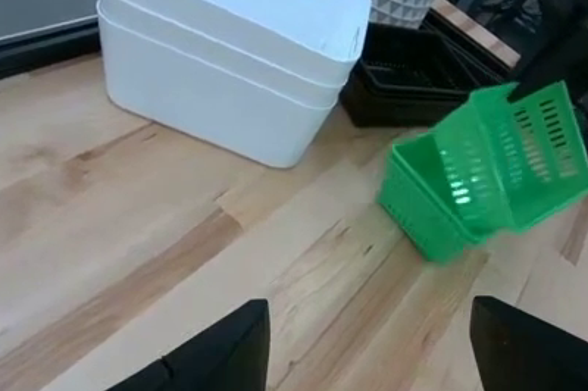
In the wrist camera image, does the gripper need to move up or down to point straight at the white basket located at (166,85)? Up.
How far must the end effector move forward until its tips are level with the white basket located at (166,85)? 299 mm.
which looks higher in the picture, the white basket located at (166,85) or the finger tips The white basket located at (166,85).
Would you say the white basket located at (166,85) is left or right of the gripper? Left.
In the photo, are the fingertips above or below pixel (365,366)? Above.
